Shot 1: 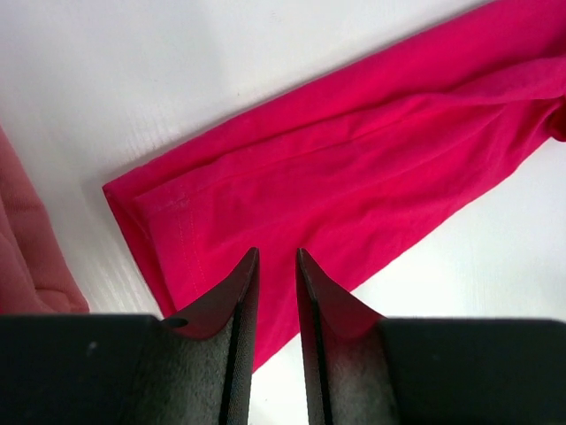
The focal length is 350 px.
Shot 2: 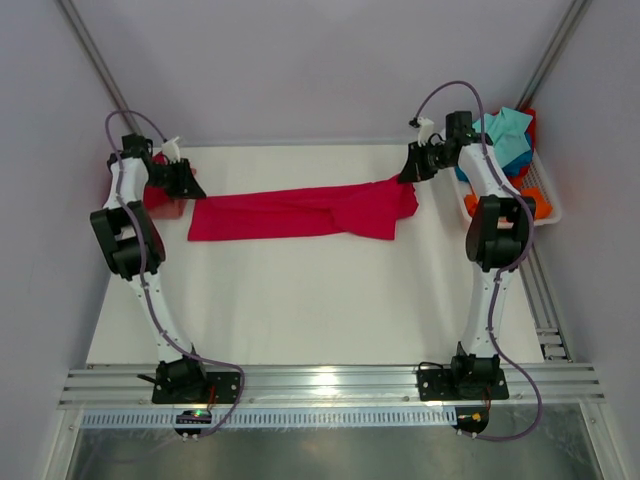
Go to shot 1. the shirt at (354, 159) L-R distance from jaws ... Right: 6 centimeters.
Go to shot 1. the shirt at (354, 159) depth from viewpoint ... 25 centimeters.
